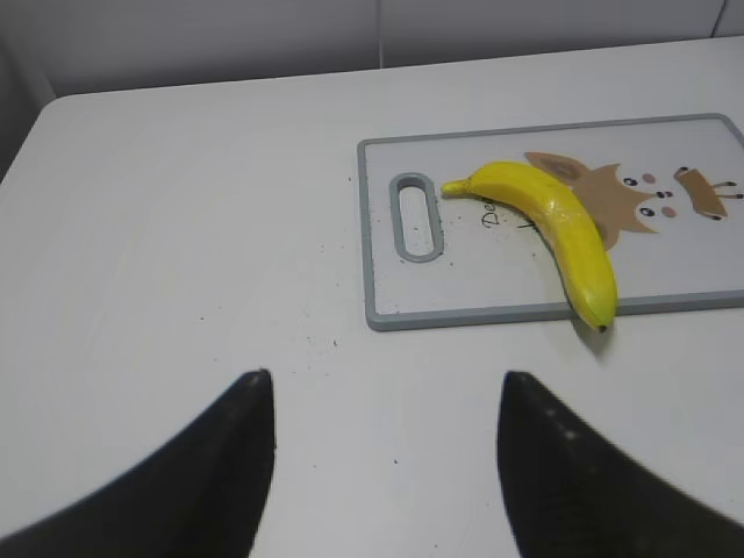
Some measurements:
Does the banana located at (523, 186) lie within pixel columns width / 2 to width?
Yes
Which side edge, left or right, could the banana located at (523, 186) reach with the shorter sideways trip?
Right
